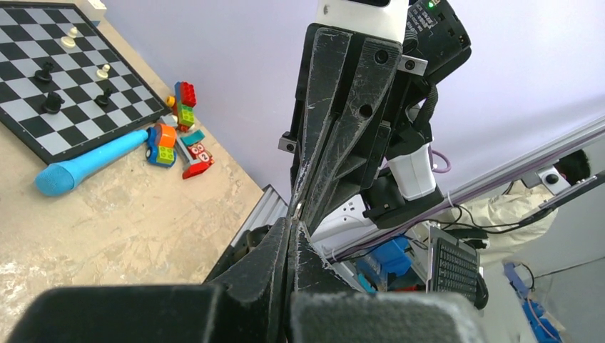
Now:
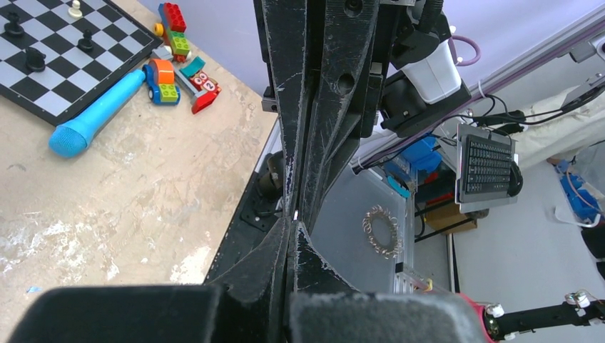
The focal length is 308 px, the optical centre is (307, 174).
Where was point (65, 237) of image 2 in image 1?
[13, 279]
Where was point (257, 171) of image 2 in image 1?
[233, 245]
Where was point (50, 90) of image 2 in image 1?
[55, 131]
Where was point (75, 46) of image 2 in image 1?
[92, 99]
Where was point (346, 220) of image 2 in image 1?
hidden
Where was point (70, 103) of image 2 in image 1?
[70, 146]
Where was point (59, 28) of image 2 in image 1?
[83, 83]
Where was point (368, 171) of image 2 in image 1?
[340, 264]
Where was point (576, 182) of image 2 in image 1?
[537, 310]
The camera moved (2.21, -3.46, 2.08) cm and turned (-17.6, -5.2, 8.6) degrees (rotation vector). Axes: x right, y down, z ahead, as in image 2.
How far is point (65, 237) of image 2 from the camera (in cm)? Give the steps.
In image 1: (13, 279)
Lens distortion: small
Without the rotation = (13, 279) rotated by (17.6, 5.2, -8.6) degrees = (89, 212)
Shift in y = 212 - 237 = -25 px
Pixels from centre = 212 - 174 = 38 px
Depth = (focal length * move down - pixels from centre * move ahead) / shift = (308 * (-3.46) - 38 * 2.08) / (-25) = (-1065.68 - 79.04) / (-25) = -1144.72 / (-25) = 45.8 cm
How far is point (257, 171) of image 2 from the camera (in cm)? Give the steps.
In image 1: (233, 245)
Lens distortion: small
Without the rotation = (233, 245) rotated by (17.6, 5.2, -8.6) degrees = (268, 157)
Shift in y = 157 - 171 = -14 px
Pixels from centre = 157 - 174 = -17 px
Depth = (focal length * move down - pixels from centre * move ahead) / shift = (308 * (-3.46) - (-17) * 2.08) / (-14) = (-1065.68 - (-35.36)) / (-14) = -1030.32 / (-14) = 73.6 cm
